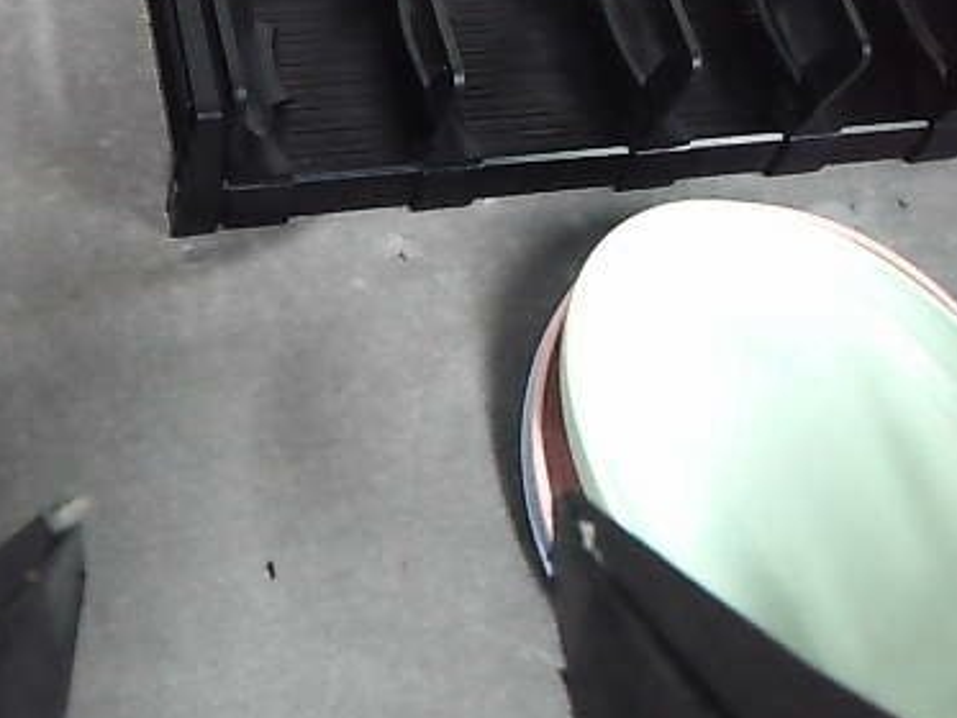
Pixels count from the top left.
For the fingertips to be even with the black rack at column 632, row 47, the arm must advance 12.9 inches.
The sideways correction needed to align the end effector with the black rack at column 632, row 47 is 4.5 inches to the right.
